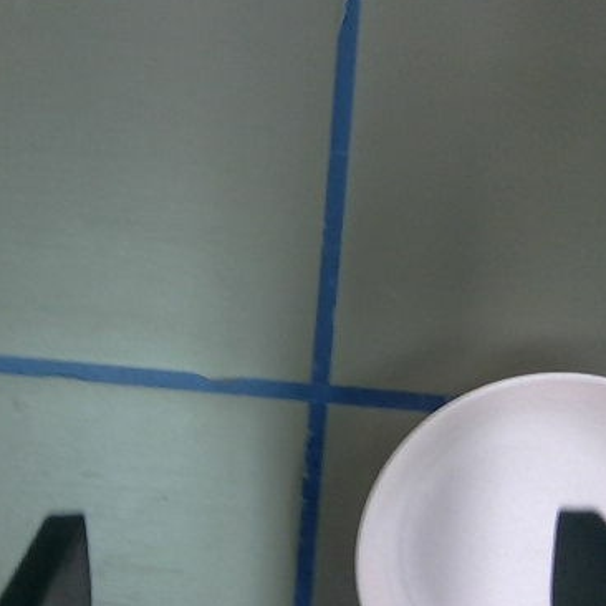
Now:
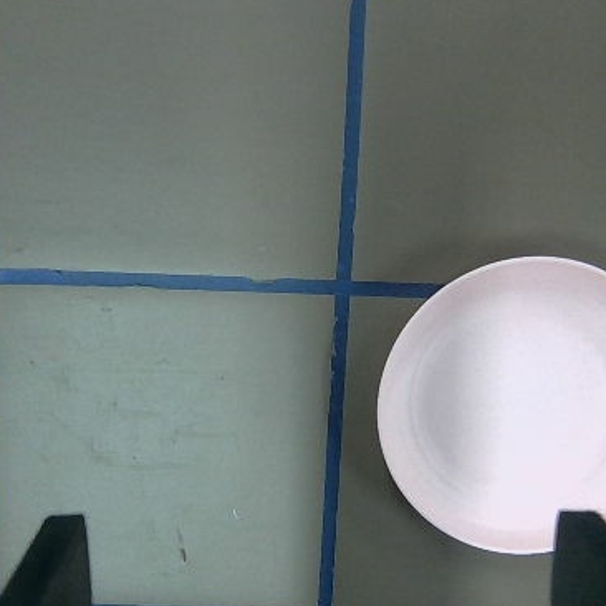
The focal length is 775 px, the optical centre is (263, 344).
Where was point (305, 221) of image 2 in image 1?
[275, 307]
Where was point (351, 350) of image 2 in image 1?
[327, 472]
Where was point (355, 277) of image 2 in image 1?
[334, 380]
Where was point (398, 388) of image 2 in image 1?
[383, 527]
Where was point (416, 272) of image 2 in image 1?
[412, 378]
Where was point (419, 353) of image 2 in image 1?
[413, 484]
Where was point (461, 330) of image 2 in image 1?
[468, 456]
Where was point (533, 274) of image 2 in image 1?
[565, 393]
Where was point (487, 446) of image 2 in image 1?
[495, 602]
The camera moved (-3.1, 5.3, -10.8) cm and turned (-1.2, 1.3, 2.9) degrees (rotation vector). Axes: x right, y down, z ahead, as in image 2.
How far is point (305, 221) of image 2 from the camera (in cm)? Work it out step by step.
Same point in image 1: (275, 307)
Lens distortion: small
With the camera's turn undone = (275, 307) rotated by (1.2, -1.3, -2.9) degrees = (255, 291)
Disparity in y = 291 - 221 = 70 px
Pixels from centre = 291 - 344 = -53 px
Depth = (focal length · move down - pixels from centre · move ahead) / disparity = (775 · 5.3 - (-53) · (-10.8)) / 70 = (4107.5 - 572.4) / 70 = 3535.1 / 70 = 50.5 cm
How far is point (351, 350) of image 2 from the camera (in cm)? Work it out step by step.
Same point in image 1: (327, 472)
Lens distortion: small
With the camera's turn undone = (327, 472) rotated by (1.2, -1.3, -2.9) degrees = (315, 452)
Disparity in y = 452 - 350 = 102 px
Pixels from centre = 452 - 344 = 108 px
Depth = (focal length · move down - pixels from centre · move ahead) / disparity = (775 · 5.3 - 108 · (-10.8)) / 102 = (4107.5 - (-1166.4)) / 102 = 5273.9 / 102 = 51.7 cm
